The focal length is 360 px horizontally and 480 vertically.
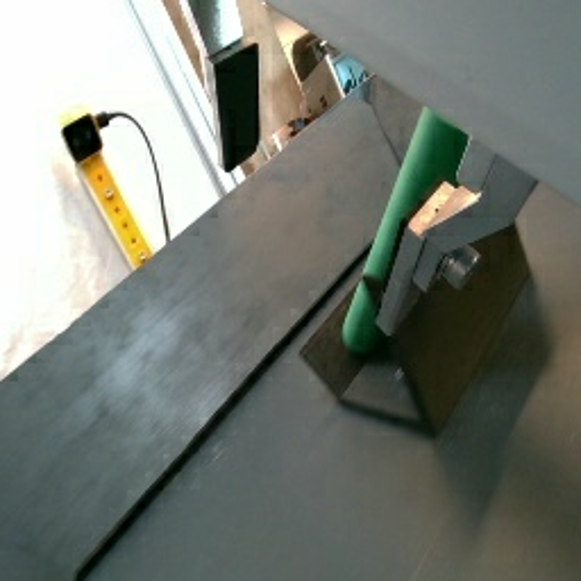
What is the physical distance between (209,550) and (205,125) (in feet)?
1.61

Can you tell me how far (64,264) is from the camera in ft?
1.64

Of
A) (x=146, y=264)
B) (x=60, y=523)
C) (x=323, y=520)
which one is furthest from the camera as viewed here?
(x=146, y=264)

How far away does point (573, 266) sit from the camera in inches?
8.31

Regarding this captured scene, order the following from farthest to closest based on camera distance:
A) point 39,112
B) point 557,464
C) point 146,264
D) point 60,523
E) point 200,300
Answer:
point 39,112 → point 146,264 → point 200,300 → point 60,523 → point 557,464

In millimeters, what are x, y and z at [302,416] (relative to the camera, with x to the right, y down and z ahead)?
(15, 72, 277)

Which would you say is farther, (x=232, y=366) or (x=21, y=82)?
(x=21, y=82)

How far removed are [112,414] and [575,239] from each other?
0.41 metres

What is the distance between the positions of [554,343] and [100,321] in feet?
1.42

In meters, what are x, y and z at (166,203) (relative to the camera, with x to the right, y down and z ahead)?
(-0.190, -0.109, 0.575)

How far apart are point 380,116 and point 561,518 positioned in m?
0.56

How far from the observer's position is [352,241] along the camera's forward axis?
465 mm

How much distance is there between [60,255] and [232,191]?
0.25 metres

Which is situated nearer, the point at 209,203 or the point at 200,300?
the point at 200,300

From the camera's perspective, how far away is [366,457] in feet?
0.67

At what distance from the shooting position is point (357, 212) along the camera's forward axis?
1.611 ft

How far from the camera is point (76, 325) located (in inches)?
16.57

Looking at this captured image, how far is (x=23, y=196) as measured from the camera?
480 millimetres

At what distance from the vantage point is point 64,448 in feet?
1.14

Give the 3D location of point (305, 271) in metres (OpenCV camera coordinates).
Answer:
(0.027, -0.020, 0.443)

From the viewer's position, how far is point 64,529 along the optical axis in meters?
0.31

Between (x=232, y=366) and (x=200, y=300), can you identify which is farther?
(x=200, y=300)

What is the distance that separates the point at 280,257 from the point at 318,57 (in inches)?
117.15
